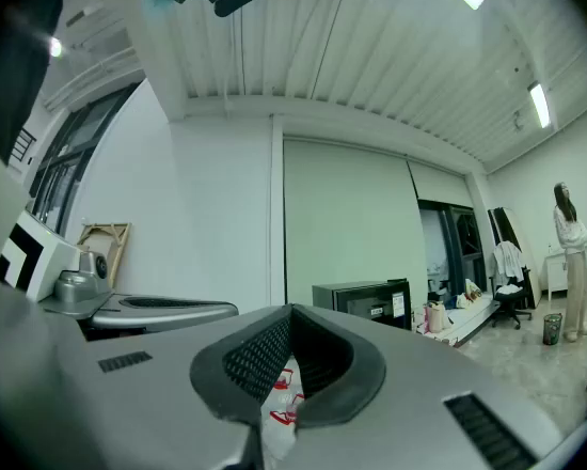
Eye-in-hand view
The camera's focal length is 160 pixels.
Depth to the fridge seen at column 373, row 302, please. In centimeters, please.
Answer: About 65 cm from the camera.
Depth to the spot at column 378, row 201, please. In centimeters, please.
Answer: About 171 cm from the camera.
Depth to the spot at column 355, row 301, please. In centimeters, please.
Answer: About 64 cm from the camera.
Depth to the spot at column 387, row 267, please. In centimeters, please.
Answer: About 155 cm from the camera.
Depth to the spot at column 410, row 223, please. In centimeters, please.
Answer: About 174 cm from the camera.
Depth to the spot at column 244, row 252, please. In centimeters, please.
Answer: About 120 cm from the camera.
